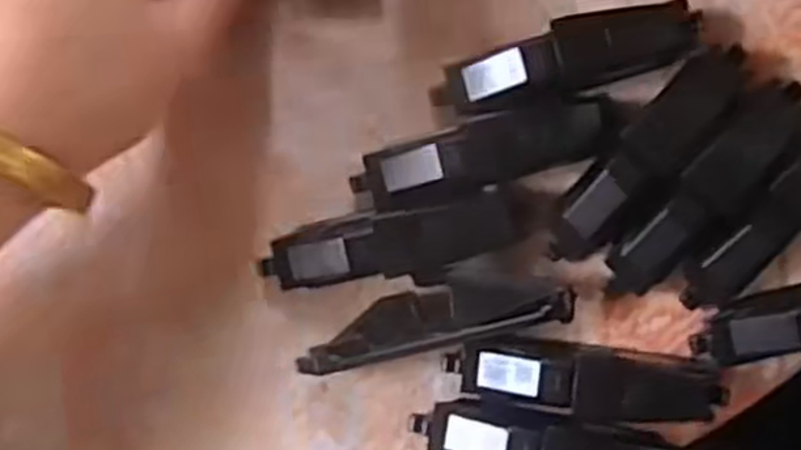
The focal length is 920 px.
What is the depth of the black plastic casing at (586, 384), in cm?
27.0
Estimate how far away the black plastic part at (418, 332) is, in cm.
27.3
